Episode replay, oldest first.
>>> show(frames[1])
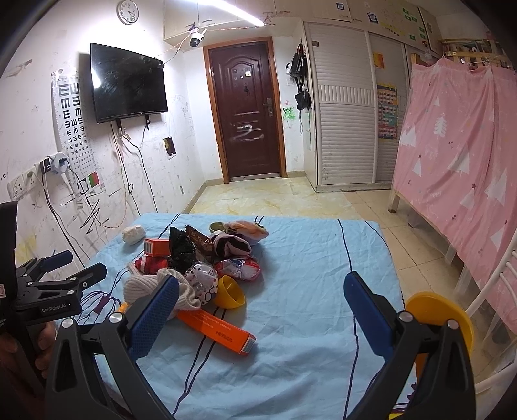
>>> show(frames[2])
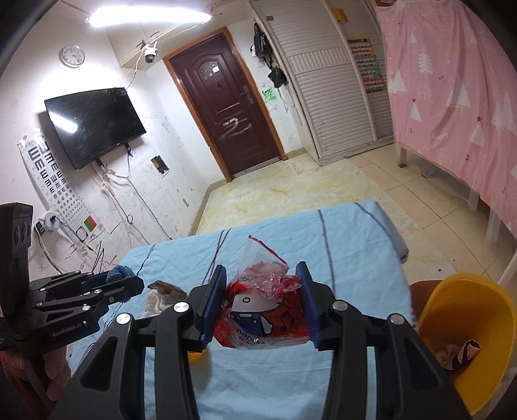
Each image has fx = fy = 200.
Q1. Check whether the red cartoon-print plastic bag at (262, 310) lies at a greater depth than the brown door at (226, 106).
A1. Nope.

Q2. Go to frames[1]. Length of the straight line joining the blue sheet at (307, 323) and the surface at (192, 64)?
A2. 2896 millimetres.

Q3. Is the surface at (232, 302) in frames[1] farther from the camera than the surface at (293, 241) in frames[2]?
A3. Nope.

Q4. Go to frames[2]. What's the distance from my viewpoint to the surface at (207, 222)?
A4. 2064 millimetres.

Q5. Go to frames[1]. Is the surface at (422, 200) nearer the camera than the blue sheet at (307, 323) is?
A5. Nope.

